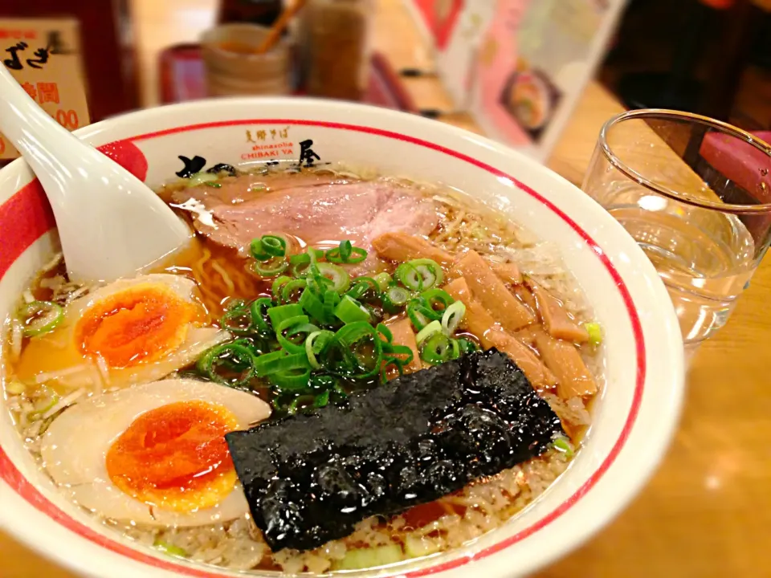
Operator: Which is closer: the chopped green onion at column 230, row 363, the pink pork slice at column 307, row 209?
Robot: the chopped green onion
Operator: Which is closer: the egg white at column 111, row 421, pixel column 750, row 396?
Robot: the egg white at column 111, row 421
Operator: Which is closer: the nori seaweed sheet at column 389, row 448, pixel column 503, row 262?
Robot: the nori seaweed sheet at column 389, row 448
Operator: please estimate depth for pixel column 395, row 441
[cm]
Robot: 23 centimeters
Operator: What's the depth to the egg yolk at column 175, row 457? [cm]
Robot: 23 centimeters
Operator: Is the halved soft-boiled egg at column 153, row 453 farther from the camera than pixel column 319, row 141, or is it the other way around?
Robot: pixel column 319, row 141
Operator: Measure pixel column 503, row 262 to the egg yolk at column 175, row 457, straight line. [cm]
Robot: 13 centimeters
Operator: In the actual world, the halved soft-boiled egg at column 153, row 453 is how far from the pink pork slice at column 307, row 209? [cm]
Robot: 12 centimeters
